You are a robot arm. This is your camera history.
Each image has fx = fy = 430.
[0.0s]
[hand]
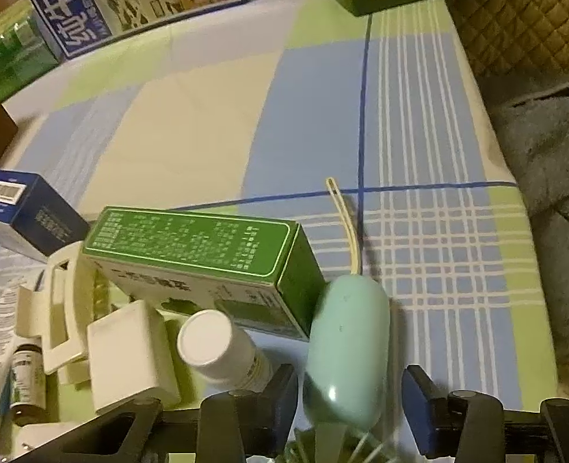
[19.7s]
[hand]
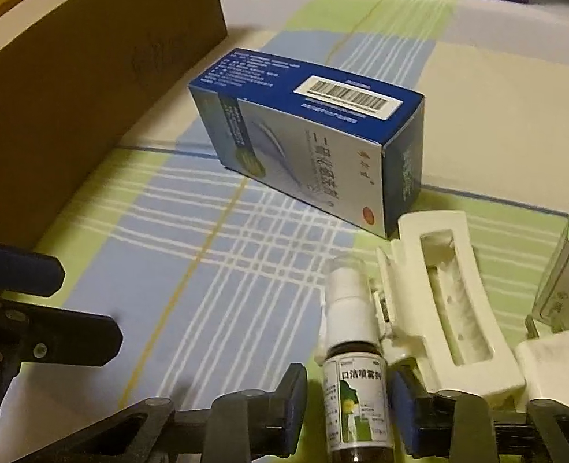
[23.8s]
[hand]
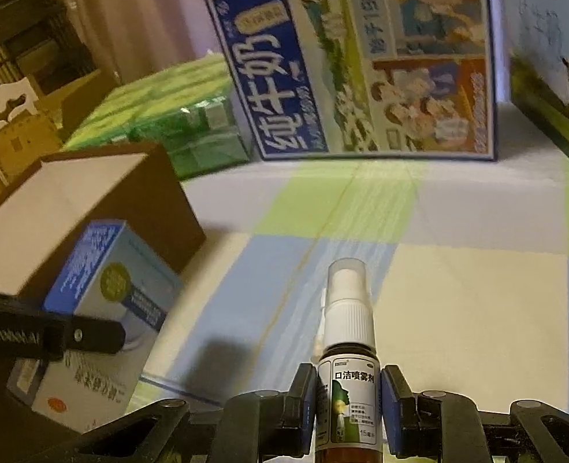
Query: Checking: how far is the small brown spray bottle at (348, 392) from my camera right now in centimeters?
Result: About 11.4 cm.
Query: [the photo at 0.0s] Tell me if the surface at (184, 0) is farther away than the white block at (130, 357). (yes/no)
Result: Yes.
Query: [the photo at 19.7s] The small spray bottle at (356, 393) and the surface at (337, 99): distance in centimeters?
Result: About 12.3 cm.
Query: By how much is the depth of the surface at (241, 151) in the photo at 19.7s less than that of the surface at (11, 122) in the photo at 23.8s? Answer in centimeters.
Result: 103.0 cm.
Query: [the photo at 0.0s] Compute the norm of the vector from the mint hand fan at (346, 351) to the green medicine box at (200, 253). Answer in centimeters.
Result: About 7.2 cm.
